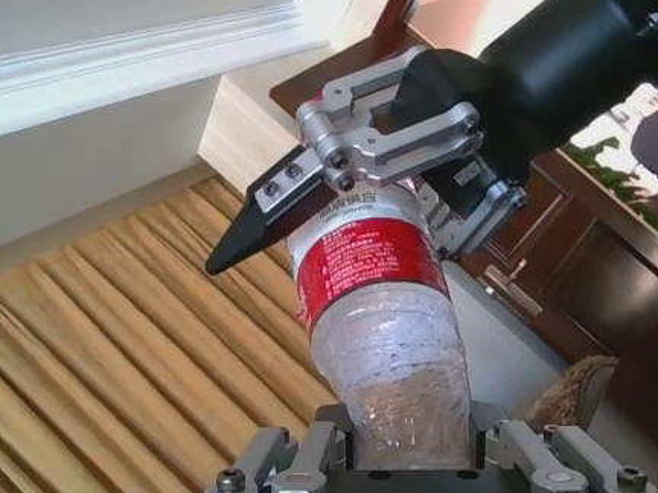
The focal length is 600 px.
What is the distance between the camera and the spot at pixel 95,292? about 252 cm
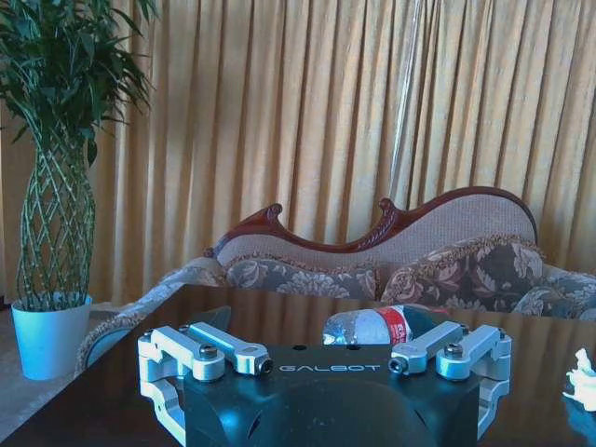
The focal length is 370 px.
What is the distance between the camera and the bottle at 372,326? about 45 cm
